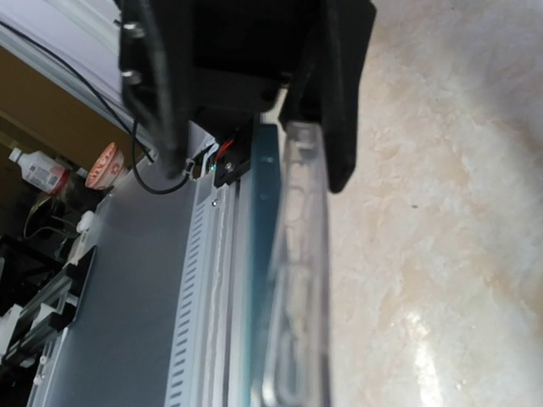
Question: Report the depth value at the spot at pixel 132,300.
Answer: 55cm or so.

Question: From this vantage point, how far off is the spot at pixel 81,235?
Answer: Close to 91cm.

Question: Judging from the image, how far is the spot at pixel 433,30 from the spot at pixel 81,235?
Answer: It comes to 81cm.

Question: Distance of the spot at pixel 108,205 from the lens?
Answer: About 89cm.

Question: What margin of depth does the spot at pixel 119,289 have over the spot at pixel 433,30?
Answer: About 22cm.

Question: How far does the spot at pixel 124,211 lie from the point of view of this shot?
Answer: Its depth is about 78cm.

